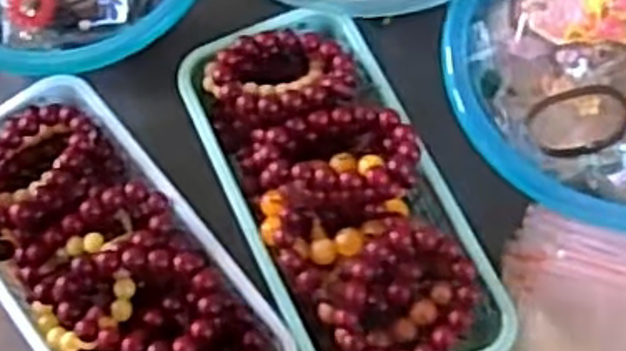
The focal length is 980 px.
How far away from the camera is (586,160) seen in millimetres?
631

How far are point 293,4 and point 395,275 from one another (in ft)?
0.65

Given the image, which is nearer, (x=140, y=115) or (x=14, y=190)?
(x=14, y=190)

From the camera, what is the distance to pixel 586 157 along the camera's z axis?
2.068 feet

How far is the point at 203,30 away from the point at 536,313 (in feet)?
1.15

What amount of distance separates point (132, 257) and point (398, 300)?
0.543 ft

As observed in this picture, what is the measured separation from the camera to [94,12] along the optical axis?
64.8cm

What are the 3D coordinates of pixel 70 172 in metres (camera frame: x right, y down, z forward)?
(-0.154, -0.002, 0.609)

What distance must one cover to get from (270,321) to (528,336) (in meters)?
0.16

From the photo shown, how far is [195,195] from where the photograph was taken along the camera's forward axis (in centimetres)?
71.6

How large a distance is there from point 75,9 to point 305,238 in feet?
0.72

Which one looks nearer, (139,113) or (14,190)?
(14,190)

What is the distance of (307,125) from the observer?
2.058ft

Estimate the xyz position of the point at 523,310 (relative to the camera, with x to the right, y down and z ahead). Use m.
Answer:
(0.130, 0.084, 0.636)

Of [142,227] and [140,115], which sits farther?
[140,115]

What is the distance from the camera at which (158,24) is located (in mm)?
669

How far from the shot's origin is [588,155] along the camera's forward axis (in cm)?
63.0

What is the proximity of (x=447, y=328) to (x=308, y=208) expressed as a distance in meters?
0.11

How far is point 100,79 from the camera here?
699mm

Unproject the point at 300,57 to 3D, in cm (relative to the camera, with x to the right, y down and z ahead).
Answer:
(-0.9, -8.3, 68.6)

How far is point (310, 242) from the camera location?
0.62 m
